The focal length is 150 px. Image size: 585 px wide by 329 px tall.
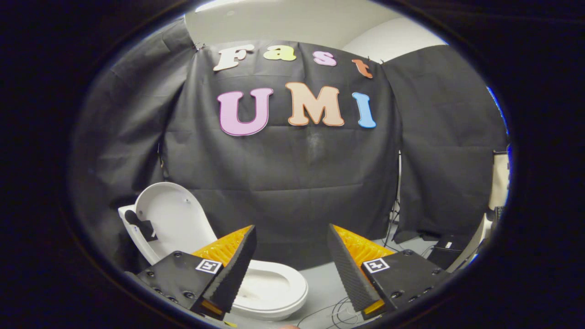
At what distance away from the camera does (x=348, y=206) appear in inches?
31.82

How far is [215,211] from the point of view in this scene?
0.689 m

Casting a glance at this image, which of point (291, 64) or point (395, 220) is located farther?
point (395, 220)

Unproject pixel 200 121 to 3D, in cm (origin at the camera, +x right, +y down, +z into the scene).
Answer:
(-52.7, -31.3, 66.6)

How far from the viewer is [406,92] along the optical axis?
80.3 cm

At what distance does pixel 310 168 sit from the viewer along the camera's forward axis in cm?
76.6

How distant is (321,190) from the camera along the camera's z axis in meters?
0.774

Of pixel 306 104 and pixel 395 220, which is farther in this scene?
pixel 395 220

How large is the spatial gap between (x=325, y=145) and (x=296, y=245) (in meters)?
0.660

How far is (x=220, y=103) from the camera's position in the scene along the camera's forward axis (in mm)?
689

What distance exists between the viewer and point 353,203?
81.3 centimetres

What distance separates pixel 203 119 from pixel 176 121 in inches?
7.71

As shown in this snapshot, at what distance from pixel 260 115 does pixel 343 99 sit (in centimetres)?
52.5

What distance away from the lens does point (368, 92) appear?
0.852 m

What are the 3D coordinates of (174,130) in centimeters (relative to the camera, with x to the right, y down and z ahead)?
(-70.6, -27.0, 62.4)

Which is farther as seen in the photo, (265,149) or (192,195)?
(265,149)

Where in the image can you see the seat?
(274,287)

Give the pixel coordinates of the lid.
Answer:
(171, 217)

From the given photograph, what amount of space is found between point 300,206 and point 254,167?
1.079 feet
